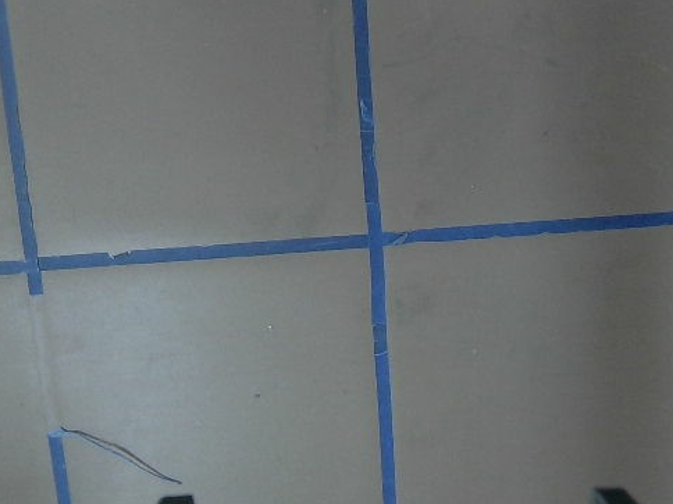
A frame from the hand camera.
<question>Guess how far the surface at 488,295 is from the lens. Measure in centimeters.</question>
<answer>47.0</answer>
<question>the depth at the surface at 159,190 (centimeters)?</question>
<answer>45.8</answer>
<question>Find out if the surface at 45,11 is farther than 60 cm from the camera</question>
<answer>no</answer>
<question>What's the distance to the surface at 356,372 from the camera position (centimeters)?</question>
<answer>47.6</answer>
<question>Tell me if the surface at 359,111 is nearer to the camera than 30 cm.</question>
<answer>no</answer>
<question>What is the distance between the camera and the surface at 658,177 (centimeters)?</question>
<answer>46.1</answer>
<question>Estimate depth: the surface at 625,242. Measure in centimeters.</question>
<answer>46.7</answer>
